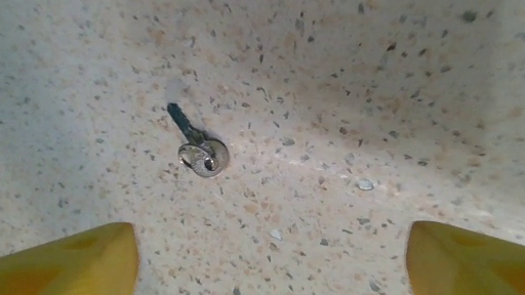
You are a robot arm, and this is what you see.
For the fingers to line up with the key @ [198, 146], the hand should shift 3 centimetres to the left.
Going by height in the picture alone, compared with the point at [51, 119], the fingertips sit lower.
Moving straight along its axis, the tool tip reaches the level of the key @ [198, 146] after 6 centimetres.
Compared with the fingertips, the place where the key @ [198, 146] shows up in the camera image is higher.
